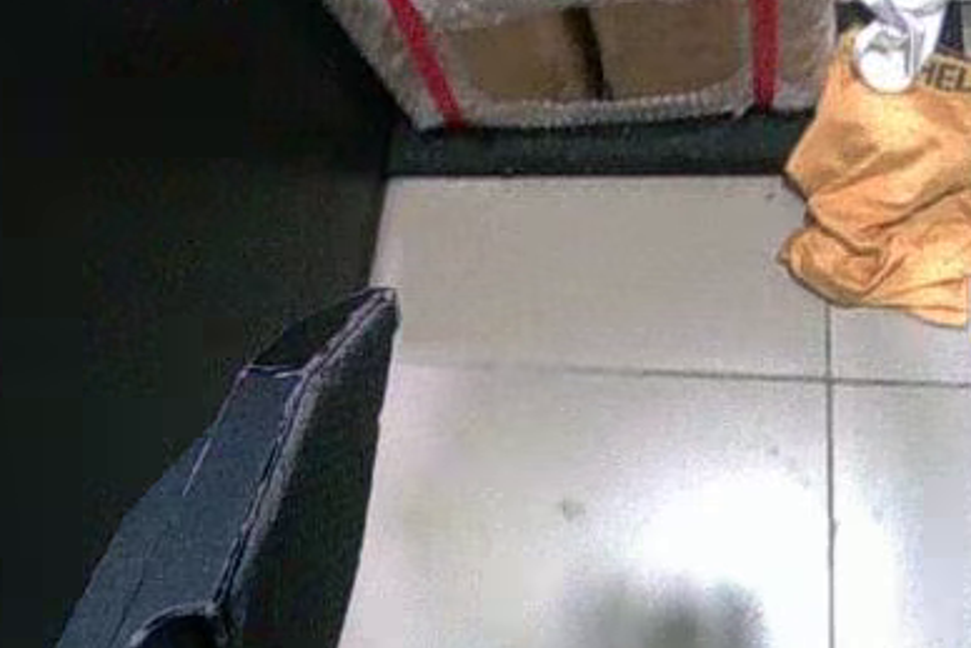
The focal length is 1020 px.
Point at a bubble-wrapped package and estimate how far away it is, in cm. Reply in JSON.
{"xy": [494, 21], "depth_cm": 64.5}
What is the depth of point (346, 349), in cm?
9.5
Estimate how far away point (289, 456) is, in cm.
8.0
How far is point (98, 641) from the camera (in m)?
0.07
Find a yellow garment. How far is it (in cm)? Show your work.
Pixel: (917, 178)
Edge pixels: (889, 306), (954, 57)
Apparent size = sqrt((954 - 889)^2 + (306 - 57)^2) = 257 px
True size ≈ 19.0 cm
Distance = focal length * true size / apparent size = 1020 * 19.0 / 257 = 75.4 cm
